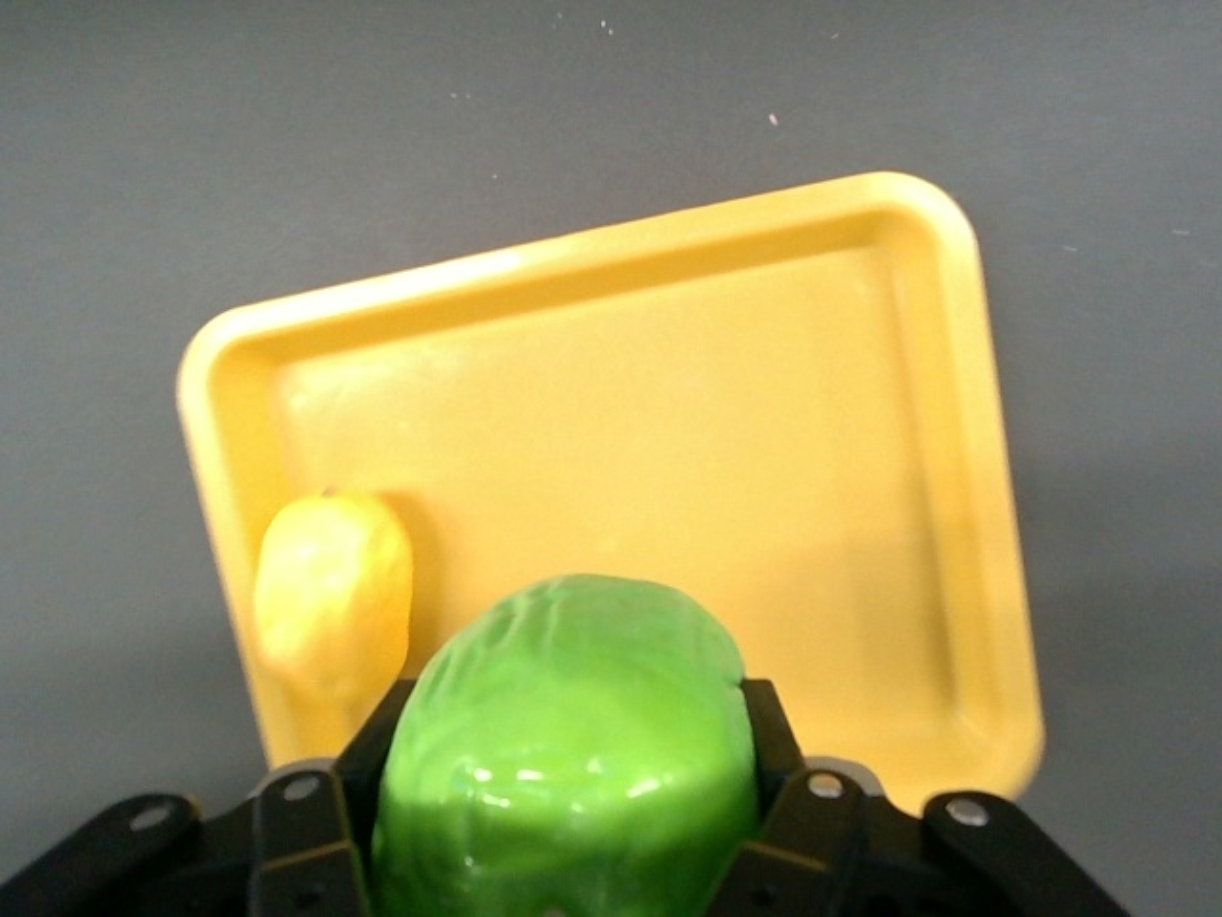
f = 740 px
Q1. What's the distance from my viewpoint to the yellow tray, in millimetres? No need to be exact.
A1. 317 mm

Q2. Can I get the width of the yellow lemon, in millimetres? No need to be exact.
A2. 59 mm

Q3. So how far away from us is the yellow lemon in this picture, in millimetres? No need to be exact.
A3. 284 mm

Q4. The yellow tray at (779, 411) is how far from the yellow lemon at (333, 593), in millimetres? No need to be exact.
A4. 196 mm

